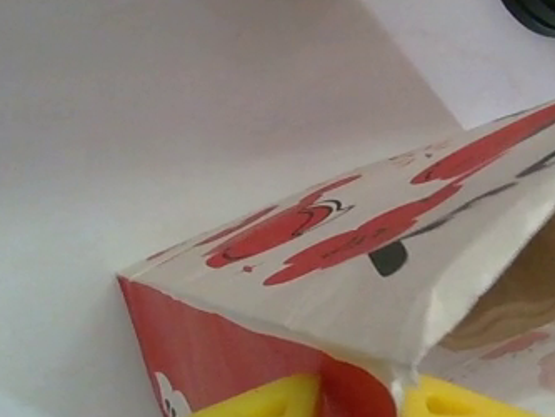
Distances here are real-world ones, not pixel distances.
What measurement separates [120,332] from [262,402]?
236 mm

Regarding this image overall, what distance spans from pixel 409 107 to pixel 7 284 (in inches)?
8.50

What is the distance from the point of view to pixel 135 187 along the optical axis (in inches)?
12.30

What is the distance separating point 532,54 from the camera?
383mm

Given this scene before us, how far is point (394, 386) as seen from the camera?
0.246 ft

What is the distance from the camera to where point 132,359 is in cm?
30.8

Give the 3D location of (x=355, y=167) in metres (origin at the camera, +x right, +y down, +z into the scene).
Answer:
(0.042, -0.022, 0.345)

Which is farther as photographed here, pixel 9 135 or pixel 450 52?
pixel 450 52

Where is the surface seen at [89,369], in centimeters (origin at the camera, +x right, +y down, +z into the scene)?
(-8.2, 7.0, 30.3)

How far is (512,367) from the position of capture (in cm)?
30.6

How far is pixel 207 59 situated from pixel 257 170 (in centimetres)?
6.0

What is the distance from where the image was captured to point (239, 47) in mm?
330

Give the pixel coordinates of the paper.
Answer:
[362,247]

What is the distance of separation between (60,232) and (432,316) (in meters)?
0.254

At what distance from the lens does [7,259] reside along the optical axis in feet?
0.971

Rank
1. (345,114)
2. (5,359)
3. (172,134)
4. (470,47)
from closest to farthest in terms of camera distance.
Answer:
(5,359), (172,134), (345,114), (470,47)

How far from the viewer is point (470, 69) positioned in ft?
1.211

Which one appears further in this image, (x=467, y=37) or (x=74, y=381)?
(x=467, y=37)
